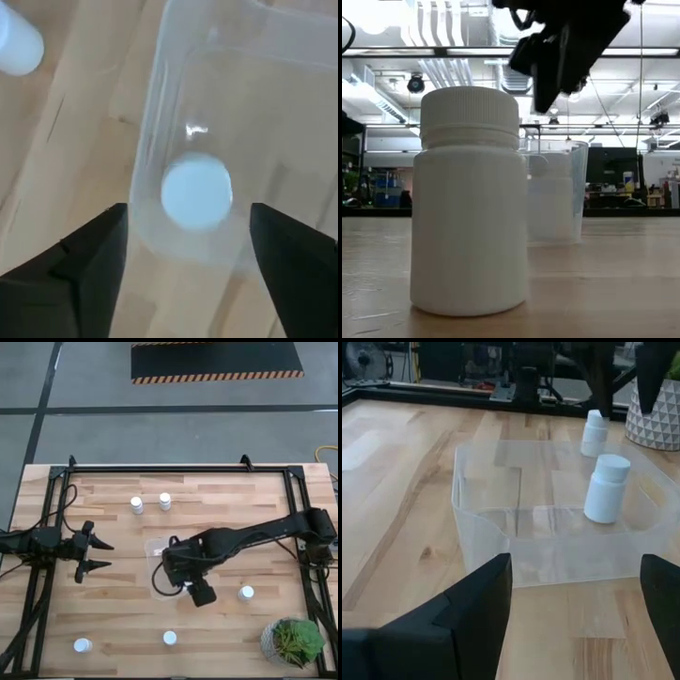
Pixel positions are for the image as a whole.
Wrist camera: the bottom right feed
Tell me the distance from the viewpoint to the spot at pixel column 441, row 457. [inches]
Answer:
around 18.6 in
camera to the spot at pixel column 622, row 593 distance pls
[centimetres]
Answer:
around 25.6 cm
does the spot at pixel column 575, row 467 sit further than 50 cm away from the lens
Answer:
no
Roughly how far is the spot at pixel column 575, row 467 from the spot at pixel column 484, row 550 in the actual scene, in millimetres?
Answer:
around 172 mm
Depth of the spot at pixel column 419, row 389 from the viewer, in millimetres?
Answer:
around 708 mm
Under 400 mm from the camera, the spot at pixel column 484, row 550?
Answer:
yes
